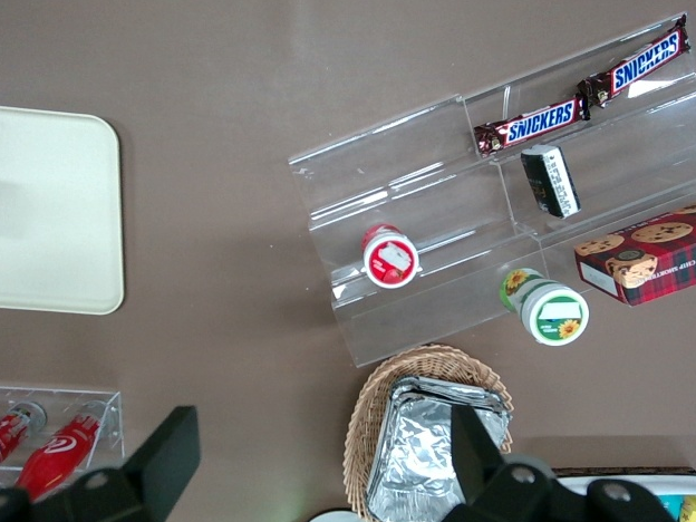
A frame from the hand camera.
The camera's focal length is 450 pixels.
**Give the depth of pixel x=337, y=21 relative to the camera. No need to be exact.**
52cm

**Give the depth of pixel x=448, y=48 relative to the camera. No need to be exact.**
53cm

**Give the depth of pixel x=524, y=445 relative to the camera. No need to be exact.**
67cm

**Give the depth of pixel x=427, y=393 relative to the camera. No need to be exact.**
56cm

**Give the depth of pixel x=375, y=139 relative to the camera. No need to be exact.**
55cm

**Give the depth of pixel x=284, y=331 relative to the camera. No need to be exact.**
62cm

